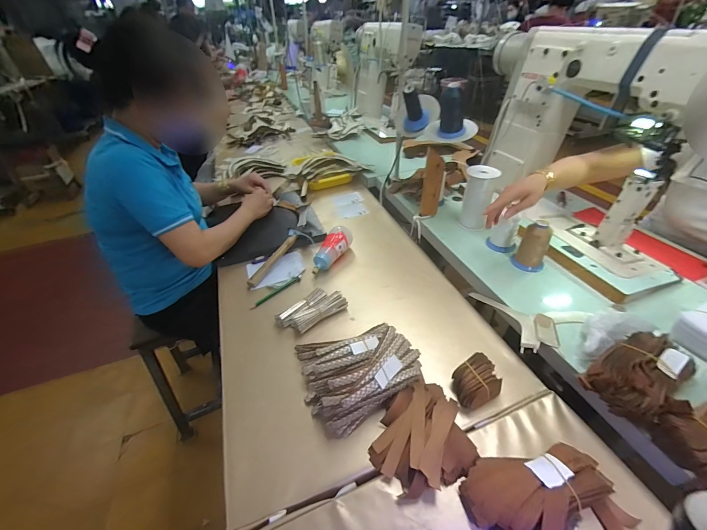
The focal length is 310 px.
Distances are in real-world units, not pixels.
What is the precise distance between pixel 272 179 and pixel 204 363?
2.587 ft

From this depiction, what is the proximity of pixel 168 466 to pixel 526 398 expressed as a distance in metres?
1.149

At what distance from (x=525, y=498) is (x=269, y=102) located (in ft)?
6.603

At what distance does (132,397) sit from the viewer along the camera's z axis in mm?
1148

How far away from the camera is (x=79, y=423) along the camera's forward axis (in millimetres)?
1091

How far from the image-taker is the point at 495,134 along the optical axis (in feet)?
2.912

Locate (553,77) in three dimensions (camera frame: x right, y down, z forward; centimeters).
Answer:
(46.2, -43.3, 71.2)

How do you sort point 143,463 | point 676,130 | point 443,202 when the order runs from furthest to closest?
point 143,463 > point 443,202 > point 676,130

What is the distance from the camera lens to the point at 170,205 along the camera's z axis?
639 millimetres

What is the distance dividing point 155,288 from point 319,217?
0.457m

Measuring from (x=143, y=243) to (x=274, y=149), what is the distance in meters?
0.771

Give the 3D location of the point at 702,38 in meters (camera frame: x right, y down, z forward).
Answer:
(0.573, -0.372, 0.506)

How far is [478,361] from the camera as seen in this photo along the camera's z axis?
50.4 centimetres

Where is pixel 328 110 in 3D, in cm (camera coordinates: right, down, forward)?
(-12.7, -78.5, 156.8)

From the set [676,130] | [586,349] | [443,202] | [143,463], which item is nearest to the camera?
[586,349]

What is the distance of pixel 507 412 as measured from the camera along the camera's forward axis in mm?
486

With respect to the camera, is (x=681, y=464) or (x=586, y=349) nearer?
(x=681, y=464)

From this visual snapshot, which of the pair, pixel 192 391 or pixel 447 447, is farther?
pixel 192 391

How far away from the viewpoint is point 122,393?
3.802 feet

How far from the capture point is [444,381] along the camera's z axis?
1.780ft

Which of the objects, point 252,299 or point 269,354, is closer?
point 269,354

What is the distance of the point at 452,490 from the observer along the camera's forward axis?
0.411 metres

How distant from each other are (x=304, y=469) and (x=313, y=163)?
0.871 meters
